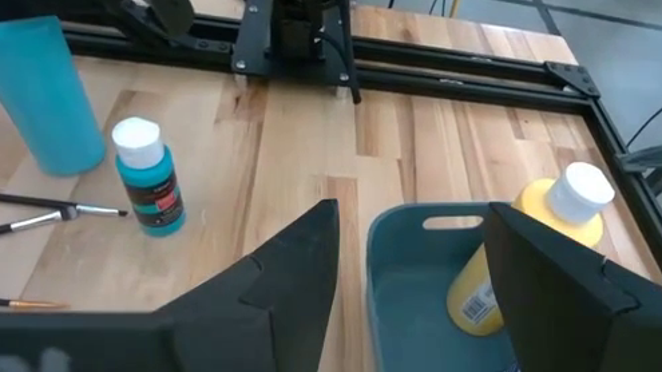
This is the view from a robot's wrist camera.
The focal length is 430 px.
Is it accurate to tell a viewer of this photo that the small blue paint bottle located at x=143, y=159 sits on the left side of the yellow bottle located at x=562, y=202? yes
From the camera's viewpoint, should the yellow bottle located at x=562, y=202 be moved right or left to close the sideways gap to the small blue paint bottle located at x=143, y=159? left
